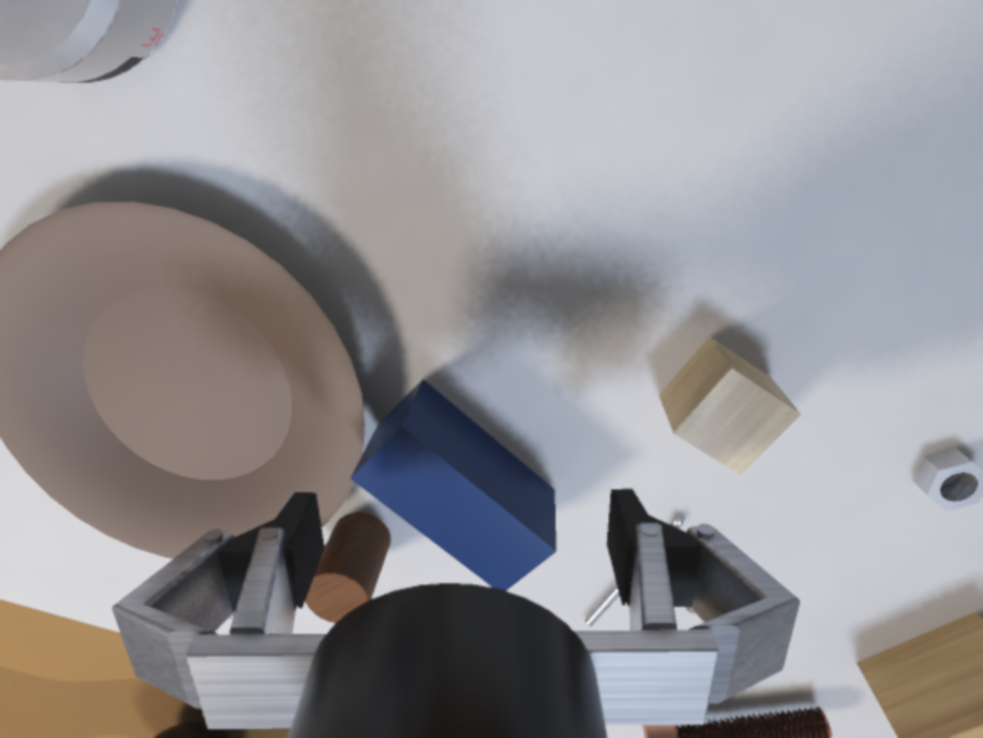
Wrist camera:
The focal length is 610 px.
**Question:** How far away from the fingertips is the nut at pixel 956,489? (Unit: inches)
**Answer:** approximately 8 in

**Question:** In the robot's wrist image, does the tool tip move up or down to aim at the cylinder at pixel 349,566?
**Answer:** down

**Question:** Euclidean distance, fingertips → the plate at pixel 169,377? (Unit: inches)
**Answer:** approximately 5 in

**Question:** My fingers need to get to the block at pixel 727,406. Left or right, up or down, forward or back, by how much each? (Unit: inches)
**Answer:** right 3 in, then up 1 in, then forward 1 in

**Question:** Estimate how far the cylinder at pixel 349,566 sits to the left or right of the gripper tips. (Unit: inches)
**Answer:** left 2 in

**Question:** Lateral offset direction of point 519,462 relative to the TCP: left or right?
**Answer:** right

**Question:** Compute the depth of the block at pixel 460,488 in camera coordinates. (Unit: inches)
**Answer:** approximately 8 in

